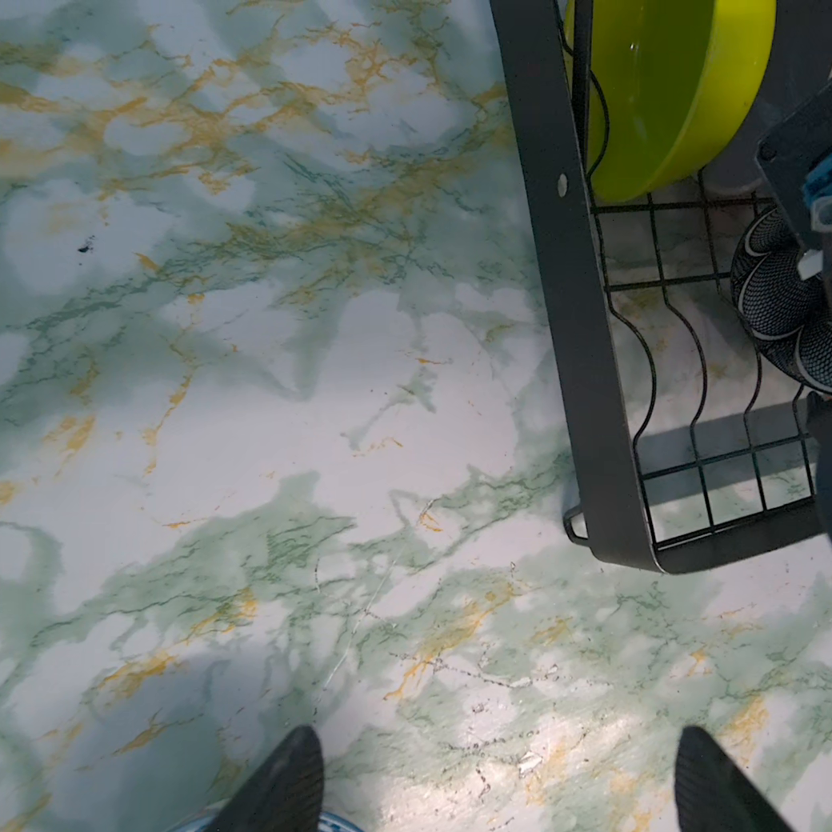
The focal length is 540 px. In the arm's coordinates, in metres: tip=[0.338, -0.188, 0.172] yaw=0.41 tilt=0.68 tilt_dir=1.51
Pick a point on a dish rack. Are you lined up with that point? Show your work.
Dish rack: pixel (684, 418)
Where the gripper would land if lowered vertically: (367, 614)
Error right in the picture ≈ 0.175 m
Error up in the picture ≈ 0.093 m
Picture right, in the arm's axes = (cos(yaw), sin(yaw)) = (cos(0.41), sin(0.41)) = (0.917, 0.399)
Picture up, in the arm's axes = (-sin(yaw), cos(yaw)) = (-0.399, 0.917)
Move = error right × picture right + error up × picture up = 0.175 × (0.917, 0.399) + 0.093 × (-0.399, 0.917) = (0.123, 0.155) m
New position = tip + move = (0.338, -0.188) + (0.123, 0.155) = (0.461, -0.033) m
Distance to move = √(0.123² + 0.155²) = 0.198 m
Lined up (within 0.02 m)? 0.198 ≥ 0.02, so no
